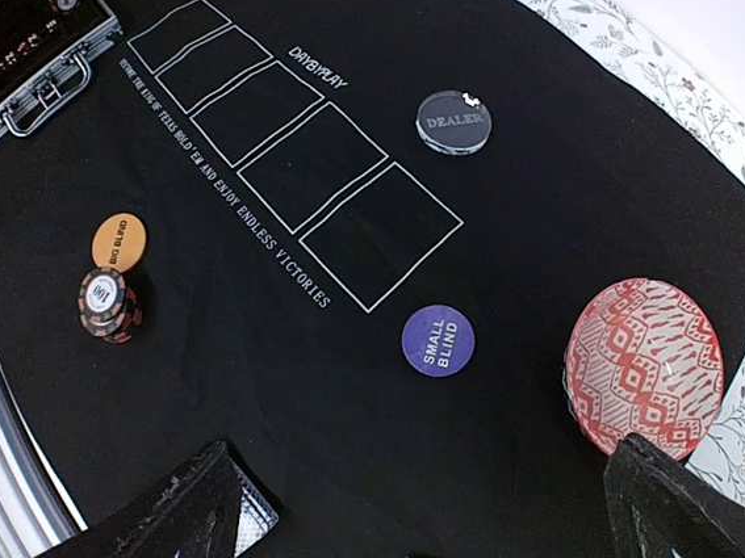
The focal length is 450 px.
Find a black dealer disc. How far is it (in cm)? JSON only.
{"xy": [453, 122], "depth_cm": 34.9}
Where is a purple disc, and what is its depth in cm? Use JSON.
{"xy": [439, 340], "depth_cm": 28.3}
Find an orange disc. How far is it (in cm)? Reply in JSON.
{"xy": [117, 243], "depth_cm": 28.4}
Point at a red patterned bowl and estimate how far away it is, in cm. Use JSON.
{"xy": [645, 360], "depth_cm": 28.0}
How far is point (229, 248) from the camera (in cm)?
29.6
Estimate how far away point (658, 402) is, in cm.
26.5
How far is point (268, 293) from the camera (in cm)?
28.7
